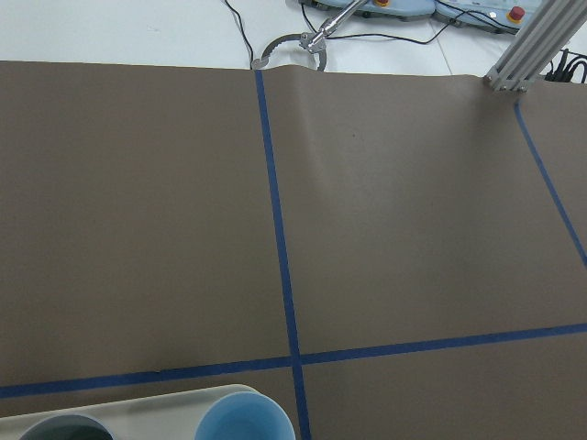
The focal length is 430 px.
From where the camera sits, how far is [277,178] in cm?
52.7

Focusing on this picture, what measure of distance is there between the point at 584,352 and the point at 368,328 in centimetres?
26.2

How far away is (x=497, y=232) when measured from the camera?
1.798 feet

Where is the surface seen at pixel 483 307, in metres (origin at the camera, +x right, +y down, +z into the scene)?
(0.221, 0.099, 0.495)

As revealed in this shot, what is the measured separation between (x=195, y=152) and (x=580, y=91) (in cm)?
64.6

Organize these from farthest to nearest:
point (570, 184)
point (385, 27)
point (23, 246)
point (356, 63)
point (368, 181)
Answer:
point (385, 27)
point (356, 63)
point (570, 184)
point (368, 181)
point (23, 246)

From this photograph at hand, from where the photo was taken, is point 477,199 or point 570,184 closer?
point 477,199

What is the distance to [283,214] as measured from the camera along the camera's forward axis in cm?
50.5

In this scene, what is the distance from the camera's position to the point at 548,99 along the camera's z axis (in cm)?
68.9

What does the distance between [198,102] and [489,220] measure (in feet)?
1.34

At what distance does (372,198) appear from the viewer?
21.16 inches

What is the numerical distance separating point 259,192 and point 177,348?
199 mm

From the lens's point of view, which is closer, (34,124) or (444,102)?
(34,124)

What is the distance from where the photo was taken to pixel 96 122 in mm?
518

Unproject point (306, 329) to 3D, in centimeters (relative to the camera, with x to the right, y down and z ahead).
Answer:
(1.3, 11.2, 44.7)

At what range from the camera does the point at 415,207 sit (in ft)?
1.78

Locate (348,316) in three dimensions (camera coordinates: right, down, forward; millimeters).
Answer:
(60, 102, 461)

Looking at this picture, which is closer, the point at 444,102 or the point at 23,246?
the point at 23,246

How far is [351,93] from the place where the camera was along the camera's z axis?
0.62m

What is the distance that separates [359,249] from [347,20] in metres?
0.56

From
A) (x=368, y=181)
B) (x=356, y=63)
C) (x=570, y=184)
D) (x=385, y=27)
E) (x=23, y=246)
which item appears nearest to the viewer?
(x=23, y=246)

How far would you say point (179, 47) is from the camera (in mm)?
741

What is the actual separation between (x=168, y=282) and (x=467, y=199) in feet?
1.28
